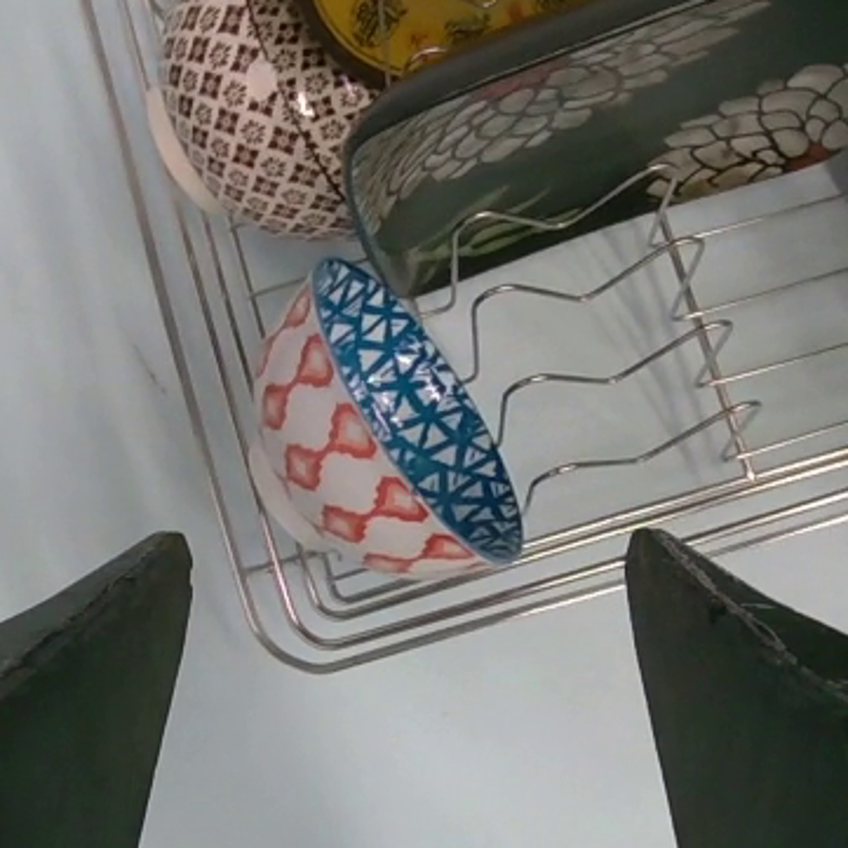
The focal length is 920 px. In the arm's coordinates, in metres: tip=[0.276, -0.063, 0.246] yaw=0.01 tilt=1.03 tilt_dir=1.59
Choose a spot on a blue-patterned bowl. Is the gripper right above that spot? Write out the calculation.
Blue-patterned bowl: pixel (386, 449)
Going straight down, the gripper lands at: (420, 562)
Gap right in the picture ~ -0.009 m
Gap up in the picture ~ 0.029 m
Picture right, in the arm's axes = (cos(yaw), sin(yaw)) = (cos(0.01), sin(0.01)) = (1.000, 0.010)
Picture up, in the arm's axes = (-sin(yaw), cos(yaw)) = (-0.010, 1.000)
Move = gap right * picture right + gap up * picture up = -0.009 * (1.000, 0.010) + 0.029 * (-0.010, 1.000) = (-0.009, 0.029) m
Target = tip + move = (0.276, -0.063) + (-0.009, 0.029) = (0.267, -0.034) m
Length of the move = sqrt((-0.009)**2 + 0.029**2) = 0.030 m
Lined up (within 0.02 m)? 0.030 >= 0.02, so no
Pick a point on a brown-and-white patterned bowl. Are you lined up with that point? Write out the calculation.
Brown-and-white patterned bowl: pixel (245, 88)
Going straight down, the gripper lands at: (420, 562)
Gap right in the picture ~ -0.054 m
Gap up in the picture ~ 0.149 m
Picture right, in the arm's axes = (cos(yaw), sin(yaw)) = (cos(0.01), sin(0.01)) = (1.000, 0.010)
Picture up, in the arm's axes = (-sin(yaw), cos(yaw)) = (-0.010, 1.000)
Move = gap right * picture right + gap up * picture up = -0.054 * (1.000, 0.010) + 0.149 * (-0.010, 1.000) = (-0.055, 0.148) m
Target = tip + move = (0.276, -0.063) + (-0.055, 0.148) = (0.221, 0.085) m
Length of the move = sqrt((-0.055)**2 + 0.148**2) = 0.158 m
Lined up (within 0.02 m)? 0.158 >= 0.02, so no
